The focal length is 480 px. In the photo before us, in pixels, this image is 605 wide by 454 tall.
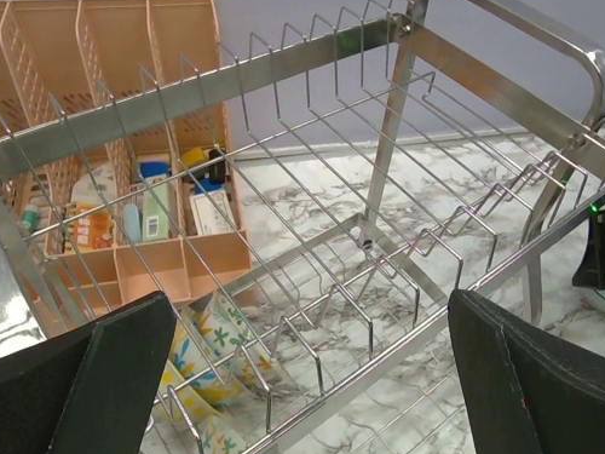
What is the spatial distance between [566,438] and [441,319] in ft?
0.54

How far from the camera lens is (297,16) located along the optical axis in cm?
70.2

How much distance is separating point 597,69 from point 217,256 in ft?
1.56

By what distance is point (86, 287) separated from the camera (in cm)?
61.1

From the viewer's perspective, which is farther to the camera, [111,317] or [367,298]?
[367,298]

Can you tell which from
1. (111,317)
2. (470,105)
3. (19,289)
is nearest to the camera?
(111,317)

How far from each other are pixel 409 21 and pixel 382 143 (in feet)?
0.51

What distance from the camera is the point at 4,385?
0.08m

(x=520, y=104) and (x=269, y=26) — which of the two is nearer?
(x=520, y=104)

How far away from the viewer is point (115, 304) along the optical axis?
0.62 meters

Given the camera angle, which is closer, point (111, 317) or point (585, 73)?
point (111, 317)

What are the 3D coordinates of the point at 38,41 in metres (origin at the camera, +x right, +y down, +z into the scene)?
(-0.346, -0.242, 0.647)

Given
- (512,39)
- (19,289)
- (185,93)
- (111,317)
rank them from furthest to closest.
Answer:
(512,39), (185,93), (19,289), (111,317)

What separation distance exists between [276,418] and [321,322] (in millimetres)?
140

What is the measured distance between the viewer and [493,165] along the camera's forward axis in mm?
860

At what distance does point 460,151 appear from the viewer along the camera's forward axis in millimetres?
884

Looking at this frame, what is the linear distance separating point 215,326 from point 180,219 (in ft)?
0.69

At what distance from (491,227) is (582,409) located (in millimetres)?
748

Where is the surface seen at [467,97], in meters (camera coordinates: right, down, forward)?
(0.308, -0.241, 0.871)

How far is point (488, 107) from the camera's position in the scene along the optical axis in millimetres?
895

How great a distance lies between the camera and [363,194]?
0.80 m

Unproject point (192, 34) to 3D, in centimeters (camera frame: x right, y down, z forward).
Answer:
(-15.2, -26.8, 67.8)

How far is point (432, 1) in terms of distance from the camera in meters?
0.72
